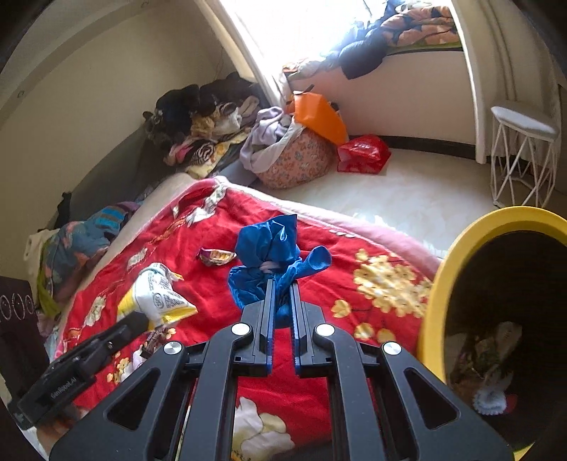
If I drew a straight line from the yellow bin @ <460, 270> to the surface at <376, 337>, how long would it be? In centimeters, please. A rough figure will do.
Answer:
10 centimeters.
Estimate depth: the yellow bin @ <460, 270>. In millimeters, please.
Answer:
149 millimeters.
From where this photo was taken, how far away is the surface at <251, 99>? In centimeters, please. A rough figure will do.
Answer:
154 centimeters.
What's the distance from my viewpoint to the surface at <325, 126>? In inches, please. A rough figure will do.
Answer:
50 inches.
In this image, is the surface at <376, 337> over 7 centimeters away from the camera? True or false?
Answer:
True.
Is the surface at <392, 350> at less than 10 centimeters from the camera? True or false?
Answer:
True.
